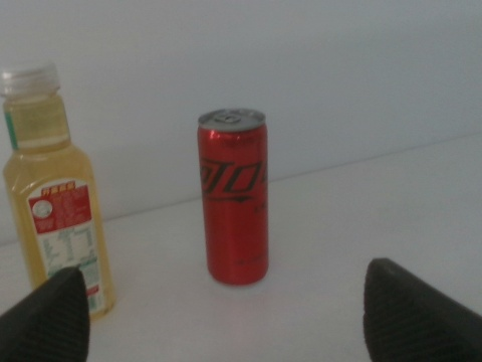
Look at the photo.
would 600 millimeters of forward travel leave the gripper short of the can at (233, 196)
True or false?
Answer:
false
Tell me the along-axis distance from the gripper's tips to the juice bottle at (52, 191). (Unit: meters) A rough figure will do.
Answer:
around 0.19 meters
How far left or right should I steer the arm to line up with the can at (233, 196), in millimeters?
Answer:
right: 16 millimeters
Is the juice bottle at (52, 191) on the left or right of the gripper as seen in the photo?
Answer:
left
